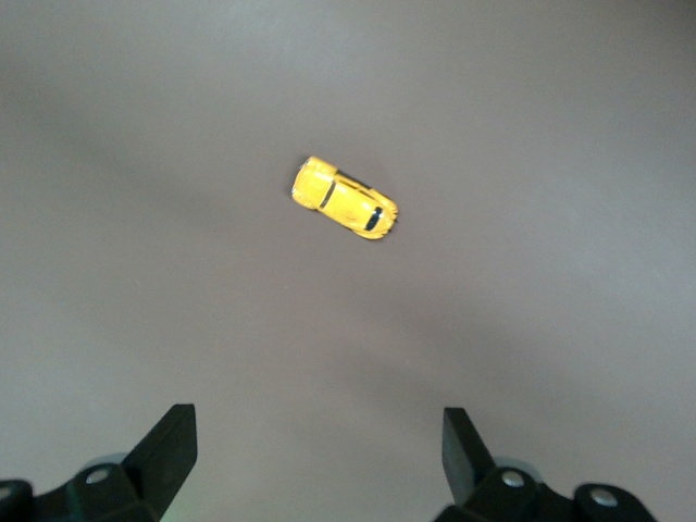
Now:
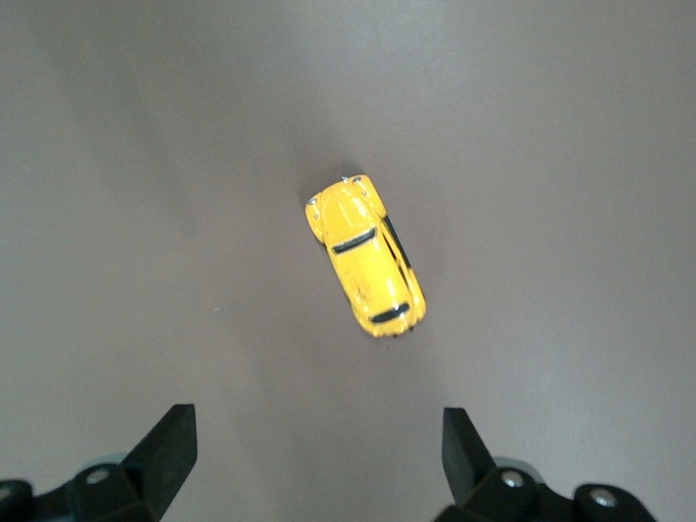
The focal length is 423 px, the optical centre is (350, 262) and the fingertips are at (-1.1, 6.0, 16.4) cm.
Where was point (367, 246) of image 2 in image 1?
[335, 191]
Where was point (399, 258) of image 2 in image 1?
[358, 186]
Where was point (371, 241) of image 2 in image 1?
[336, 188]
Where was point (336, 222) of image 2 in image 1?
[312, 192]
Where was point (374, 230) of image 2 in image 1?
[333, 181]
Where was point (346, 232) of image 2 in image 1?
[320, 193]
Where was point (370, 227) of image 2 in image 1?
[330, 182]
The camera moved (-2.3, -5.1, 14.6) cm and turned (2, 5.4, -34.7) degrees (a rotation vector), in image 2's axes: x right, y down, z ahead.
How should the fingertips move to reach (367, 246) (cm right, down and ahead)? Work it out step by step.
In image 1: (335, 191)
Lens distortion: small
Corrected for the turn = (335, 191) rotated by (-2, -5.4, 34.7) degrees = (336, 197)
Parallax in y = 197 − 246 = -49 px
Pixels from centre = 197 − 262 = -65 px
Depth = (focal length × move down − pixels from centre × move ahead) ÷ parallax = (423 × (-5.1) − (-65) × 14.6) ÷ (-49) = (-2157.3 − (-949)) ÷ (-49) = -1208.3 ÷ (-49) = 24.7 cm
Right of the camera = (x − centre x) × depth ÷ focal length = (367 − 350) × 24.7 ÷ 423 = 1.0 cm
Down from the camera = (y − centre y) × depth ÷ focal length = (246 − 262) × 24.7 ÷ 423 = -0.9 cm
From the fingertips = (right, down, depth) − fingertips = (1.0, -0.9, 24.7) − (-1.1, 6.0, 16.4) = (2.1, -6.9, 8.3) cm
Between the fingers? no
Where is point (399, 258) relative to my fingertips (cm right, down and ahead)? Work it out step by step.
In image 1: (358, 186)
Lens distortion: small
Corrected for the turn = (358, 186) rotated by (-2, -5.4, 34.7) degrees = (358, 207)
Parallax in y = 207 − 258 = -51 px
Pixels from centre = 207 − 262 = -55 px
Depth = (focal length × move down − pixels from centre × move ahead) ÷ parallax = (423 × (-5.1) − (-55) × 14.6) ÷ (-51) = (-2157.3 − (-803)) ÷ (-51) = -1354.3 ÷ (-51) = 26.6 cm
Right of the camera = (x − centre x) × depth ÷ focal length = (399 − 350) × 26.6 ÷ 423 = 3.1 cm
Down from the camera = (y − centre y) × depth ÷ focal length = (258 − 262) × 26.6 ÷ 423 = -0.3 cm
From the fingertips = (right, down, depth) − fingertips = (3.1, -0.3, 26.6) − (-1.1, 6.0, 16.4) = (4.2, -6.3, 10.2) cm
Between the fingers? no
